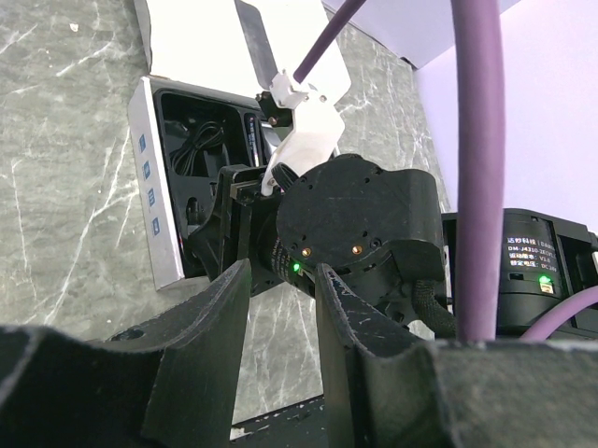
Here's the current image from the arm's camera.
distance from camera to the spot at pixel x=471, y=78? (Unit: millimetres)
81mm, roughly.
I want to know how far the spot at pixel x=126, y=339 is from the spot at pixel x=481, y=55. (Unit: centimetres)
Looks like 9.6cm.
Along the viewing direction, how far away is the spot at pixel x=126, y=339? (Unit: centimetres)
Close to 7.1cm.
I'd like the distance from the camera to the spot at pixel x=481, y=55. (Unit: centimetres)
Estimated at 8.0cm.
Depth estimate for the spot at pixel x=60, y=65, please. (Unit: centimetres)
The depth is 36.8cm.
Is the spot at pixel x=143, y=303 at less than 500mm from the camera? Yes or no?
yes
